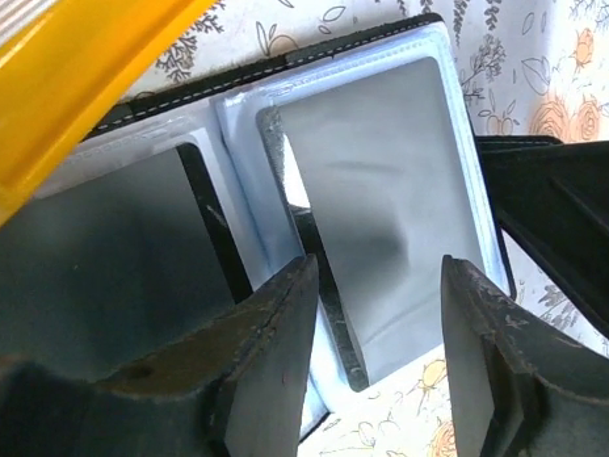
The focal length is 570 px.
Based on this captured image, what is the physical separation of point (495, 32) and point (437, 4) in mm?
37

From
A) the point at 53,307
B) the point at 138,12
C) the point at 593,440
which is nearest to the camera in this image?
the point at 593,440

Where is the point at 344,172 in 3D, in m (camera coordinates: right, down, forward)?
(0.012, -0.015, 0.155)

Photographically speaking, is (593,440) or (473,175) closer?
(593,440)

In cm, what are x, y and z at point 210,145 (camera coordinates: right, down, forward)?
(-2.2, -2.0, 13.8)

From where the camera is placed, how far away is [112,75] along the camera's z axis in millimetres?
94

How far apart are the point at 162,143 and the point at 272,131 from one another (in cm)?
2.7

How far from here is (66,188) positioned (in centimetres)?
12.1

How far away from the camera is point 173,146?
133 millimetres

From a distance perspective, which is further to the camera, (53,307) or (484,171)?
(484,171)

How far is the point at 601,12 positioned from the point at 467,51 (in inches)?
4.68

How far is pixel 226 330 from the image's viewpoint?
96mm

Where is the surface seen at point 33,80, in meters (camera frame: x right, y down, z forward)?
(-0.036, -0.020, 0.080)

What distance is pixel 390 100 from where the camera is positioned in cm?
15.9

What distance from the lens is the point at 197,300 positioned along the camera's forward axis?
14.1cm

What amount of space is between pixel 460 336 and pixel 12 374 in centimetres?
8.8

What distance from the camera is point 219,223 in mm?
142

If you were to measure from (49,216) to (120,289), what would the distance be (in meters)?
0.022

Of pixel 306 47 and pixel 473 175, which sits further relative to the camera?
pixel 473 175

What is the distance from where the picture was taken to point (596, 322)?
16.1 centimetres

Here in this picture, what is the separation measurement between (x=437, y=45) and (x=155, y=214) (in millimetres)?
96

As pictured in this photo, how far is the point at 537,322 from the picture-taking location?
93mm

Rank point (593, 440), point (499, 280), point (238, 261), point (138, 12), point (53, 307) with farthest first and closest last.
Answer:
1. point (499, 280)
2. point (238, 261)
3. point (53, 307)
4. point (138, 12)
5. point (593, 440)
